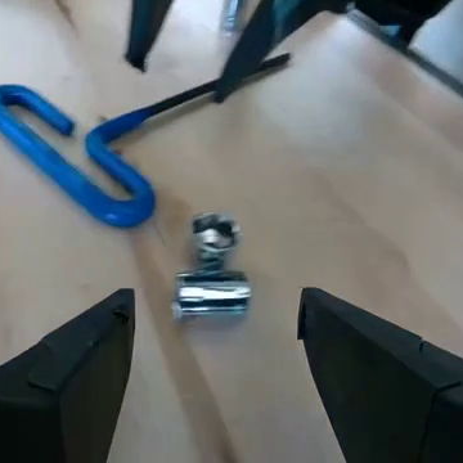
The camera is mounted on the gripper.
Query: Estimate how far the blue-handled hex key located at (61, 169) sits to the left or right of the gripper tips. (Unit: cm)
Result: Left by 5.9 cm.
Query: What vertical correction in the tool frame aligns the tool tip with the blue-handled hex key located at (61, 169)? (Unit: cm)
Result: Up by 2.4 cm.
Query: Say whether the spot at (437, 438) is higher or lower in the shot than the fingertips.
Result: Lower.
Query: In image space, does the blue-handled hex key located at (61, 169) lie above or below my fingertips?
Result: Above.
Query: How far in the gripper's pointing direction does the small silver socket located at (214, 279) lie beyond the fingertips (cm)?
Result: ~1.8 cm.
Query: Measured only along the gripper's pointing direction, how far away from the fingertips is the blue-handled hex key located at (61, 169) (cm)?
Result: ~6.4 cm.
